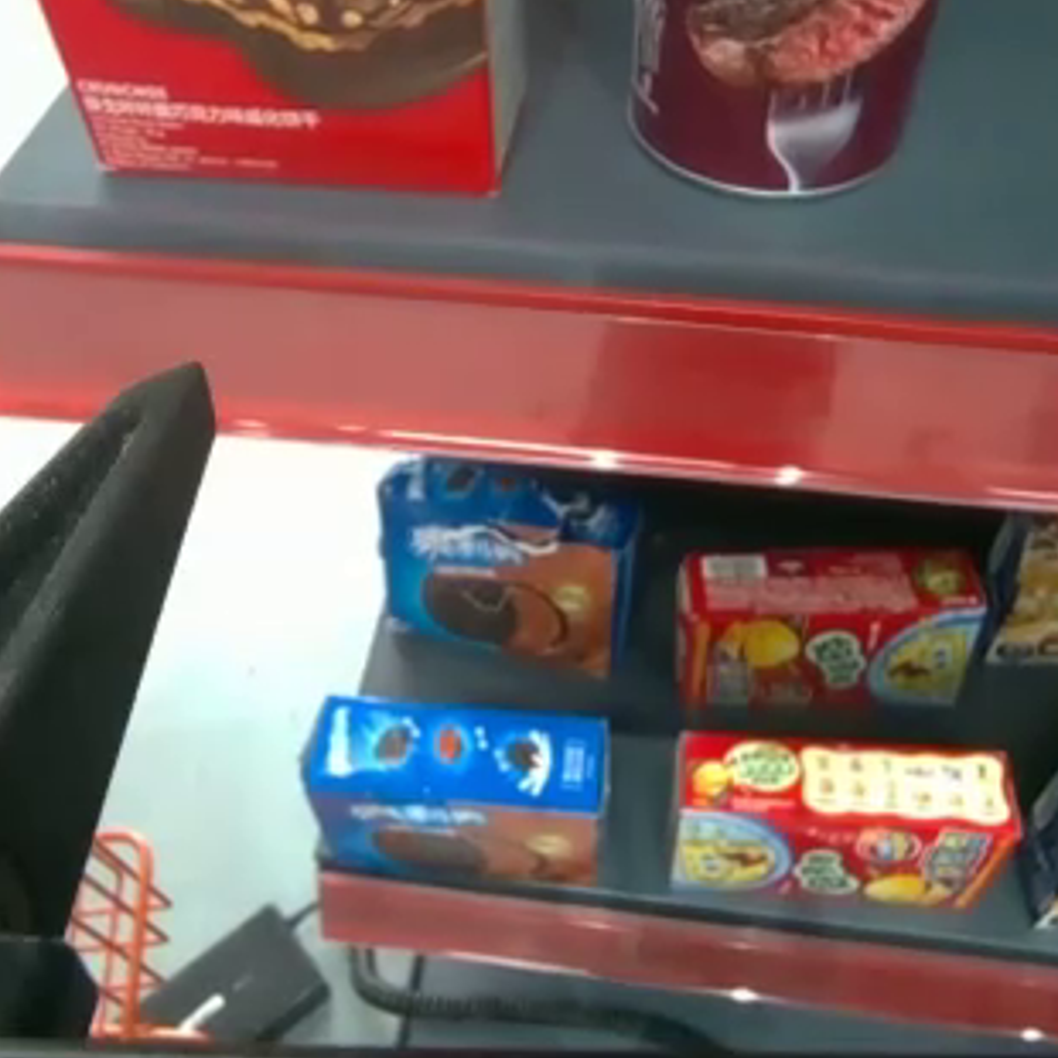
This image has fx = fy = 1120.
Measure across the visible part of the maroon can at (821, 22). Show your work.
Actual span ≈ 5.9 cm
Edge pixels: (638, 19), (931, 24)
Apparent span = sqrt((931 - 638)^2 + (24 - 19)^2) = 293 px
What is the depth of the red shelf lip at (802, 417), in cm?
23.3
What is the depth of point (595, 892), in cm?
50.7
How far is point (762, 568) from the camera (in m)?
0.54
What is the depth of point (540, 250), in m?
0.23
